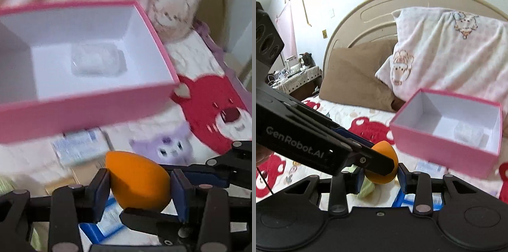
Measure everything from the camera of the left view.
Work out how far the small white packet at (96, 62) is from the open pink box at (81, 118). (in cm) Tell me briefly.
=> 13.3 cm
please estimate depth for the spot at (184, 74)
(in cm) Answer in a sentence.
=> That's 52.4 cm.
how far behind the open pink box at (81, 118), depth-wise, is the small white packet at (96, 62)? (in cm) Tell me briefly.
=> Around 8.1 cm, I think.
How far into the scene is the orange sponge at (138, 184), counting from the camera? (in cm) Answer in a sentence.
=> Its depth is about 14.9 cm.
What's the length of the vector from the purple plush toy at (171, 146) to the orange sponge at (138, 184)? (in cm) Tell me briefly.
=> Straight line: 25.6 cm.
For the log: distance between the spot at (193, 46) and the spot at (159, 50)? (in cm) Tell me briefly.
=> Just about 21.5 cm.
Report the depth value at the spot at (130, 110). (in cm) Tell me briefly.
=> Close to 40.2 cm.
